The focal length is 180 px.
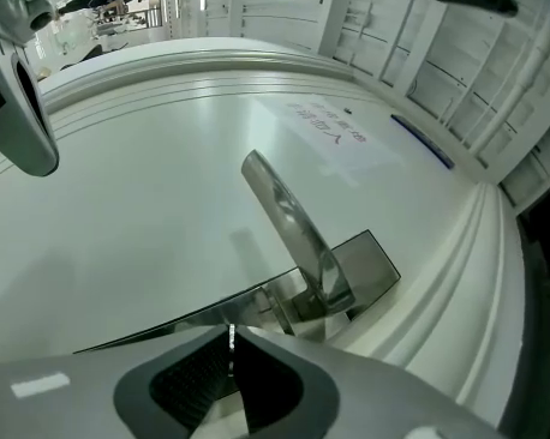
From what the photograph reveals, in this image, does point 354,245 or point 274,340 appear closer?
point 274,340

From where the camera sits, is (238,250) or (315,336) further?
(238,250)

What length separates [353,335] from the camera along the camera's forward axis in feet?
0.45

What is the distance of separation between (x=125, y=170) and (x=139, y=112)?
0.22 m

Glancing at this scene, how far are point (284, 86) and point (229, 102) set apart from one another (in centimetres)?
24.9

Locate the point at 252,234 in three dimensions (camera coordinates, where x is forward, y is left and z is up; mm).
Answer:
(180, 22, -15)

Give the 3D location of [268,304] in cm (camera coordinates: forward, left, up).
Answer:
(13.8, 0.4, -6.8)

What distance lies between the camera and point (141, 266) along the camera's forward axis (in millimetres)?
132

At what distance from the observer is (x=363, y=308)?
6.12 inches

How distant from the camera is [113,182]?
0.18 metres

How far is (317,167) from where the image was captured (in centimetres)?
27.4

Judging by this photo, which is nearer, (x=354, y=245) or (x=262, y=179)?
(x=262, y=179)

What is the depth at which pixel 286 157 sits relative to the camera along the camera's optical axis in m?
0.27

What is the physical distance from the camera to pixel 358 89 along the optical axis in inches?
31.38

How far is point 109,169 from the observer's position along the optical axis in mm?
188

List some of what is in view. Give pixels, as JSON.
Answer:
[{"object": "key", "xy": [229, 336]}]

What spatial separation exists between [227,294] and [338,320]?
0.10 meters

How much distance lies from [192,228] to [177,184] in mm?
70
